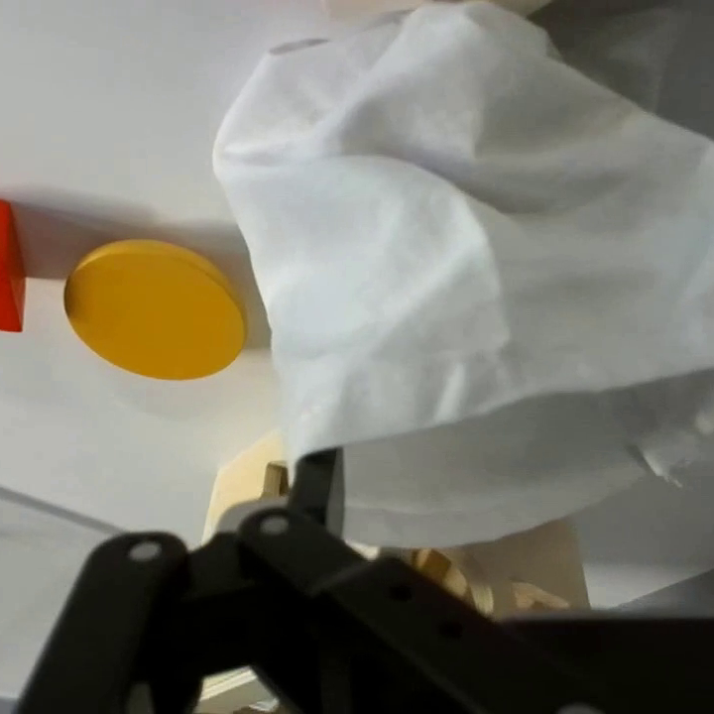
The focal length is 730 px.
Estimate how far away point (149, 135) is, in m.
0.253
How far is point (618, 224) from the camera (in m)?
0.181
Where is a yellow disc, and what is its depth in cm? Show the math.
Pixel: (155, 310)
Endpoints: (64, 290), (245, 328)
Size in pixels = √((245 − 64)² + (328 − 290)²) = 185 px
Physical size ≈ 7.0 cm
Depth = focal length × physical size ÷ size in pixels = 730 × 7.0 ÷ 185 = 27.6 cm
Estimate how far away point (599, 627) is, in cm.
9.4
